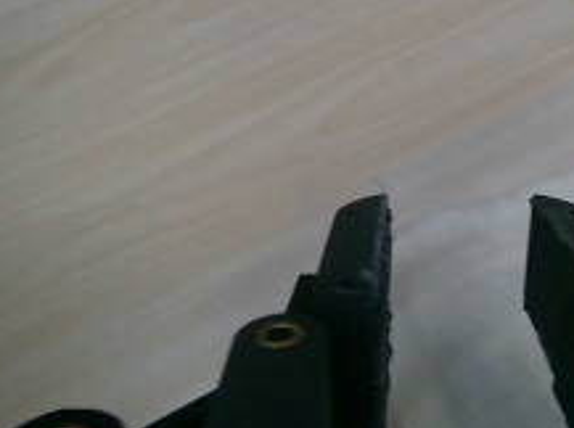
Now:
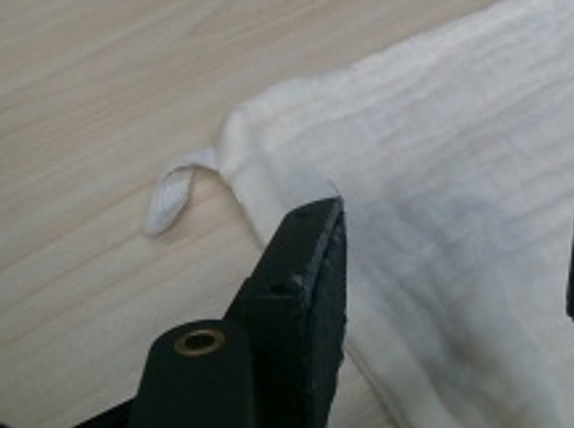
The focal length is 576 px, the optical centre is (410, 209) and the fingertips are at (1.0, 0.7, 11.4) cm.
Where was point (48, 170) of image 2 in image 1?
[155, 306]
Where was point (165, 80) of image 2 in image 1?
[290, 192]
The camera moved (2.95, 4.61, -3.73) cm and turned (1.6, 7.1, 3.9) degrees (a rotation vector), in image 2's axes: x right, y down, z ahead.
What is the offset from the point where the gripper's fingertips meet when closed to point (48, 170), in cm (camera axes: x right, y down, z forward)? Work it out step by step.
Match in image 1: (155, 306)
Lens distortion: small
Without the rotation = (155, 306) rotated by (-1.6, -7.1, -3.9) degrees = (71, 351)
Shift in y = 351 - 170 = 181 px
Pixels from centre = 351 - 209 = 142 px
Depth = (focal length * move down - pixels from centre * move ahead) / shift = (576 * 4.61 - 142 * (-3.73)) / 181 = (2655.36 - (-529.66)) / 181 = 3185.02 / 181 = 17.6 cm
Right of the camera = (x - centre x) * depth / focal length = (48 - 410) * 17.6 / 576 = -11.1 cm
Down from the camera = (y - centre y) * depth / focal length = (170 - 209) * 17.6 / 576 = -1.2 cm
From the fingertips = (right, down, depth) - fingertips = (-11.1, -1.2, 17.6) - (1.0, 0.7, 11.4) = (-12.1, -1.9, 6.2) cm
Would closing now pinch that exact spot? no
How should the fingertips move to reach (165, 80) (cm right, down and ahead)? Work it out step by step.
Match in image 1: (290, 192)
Lens distortion: small
Without the rotation = (290, 192) rotated by (-1.6, -7.1, -3.9) degrees = (213, 219)
Shift in y = 219 - 80 = 139 px
Pixels from centre = 219 - 209 = 10 px
Depth = (focal length * move down - pixels from centre * move ahead) / shift = (576 * 4.61 - 10 * (-3.73)) / 139 = (2655.36 - (-37.3)) / 139 = 2692.66 / 139 = 19.4 cm
Right of the camera = (x - centre x) * depth / focal length = (165 - 410) * 19.4 / 576 = -8.3 cm
Down from the camera = (y - centre y) * depth / focal length = (80 - 209) * 19.4 / 576 = -4.3 cm
From the fingertips = (right, down, depth) - fingertips = (-8.3, -4.3, 19.4) - (1.0, 0.7, 11.4) = (-9.3, -5.0, 8.0) cm
Would closing now pinch that exact spot? no
